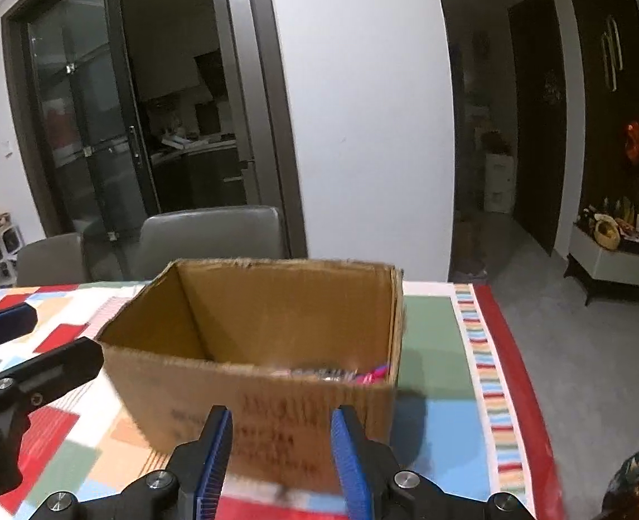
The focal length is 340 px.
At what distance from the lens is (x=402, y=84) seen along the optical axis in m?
1.09

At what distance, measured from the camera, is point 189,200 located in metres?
3.49

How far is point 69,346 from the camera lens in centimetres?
10.4

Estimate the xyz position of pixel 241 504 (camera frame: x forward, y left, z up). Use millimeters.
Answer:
(240, 65, -211)

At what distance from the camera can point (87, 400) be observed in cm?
35.7

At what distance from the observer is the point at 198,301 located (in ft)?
1.19

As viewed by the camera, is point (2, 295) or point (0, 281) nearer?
point (2, 295)

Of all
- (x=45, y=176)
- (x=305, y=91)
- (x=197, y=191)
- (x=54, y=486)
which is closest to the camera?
(x=54, y=486)

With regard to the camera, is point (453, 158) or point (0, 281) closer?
point (453, 158)

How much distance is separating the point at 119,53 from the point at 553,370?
95.79 inches

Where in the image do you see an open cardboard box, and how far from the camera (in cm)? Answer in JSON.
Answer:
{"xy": [260, 406], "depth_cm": 20.0}

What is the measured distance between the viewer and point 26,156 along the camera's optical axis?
54.33 inches

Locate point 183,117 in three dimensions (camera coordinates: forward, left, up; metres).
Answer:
(3.556, 1.509, 1.722)

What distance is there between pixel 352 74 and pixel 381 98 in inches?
5.21

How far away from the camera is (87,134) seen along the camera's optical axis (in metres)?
1.42

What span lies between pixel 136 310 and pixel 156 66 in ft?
12.54

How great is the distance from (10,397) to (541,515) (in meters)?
0.37

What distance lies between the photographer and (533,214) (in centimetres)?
258.0
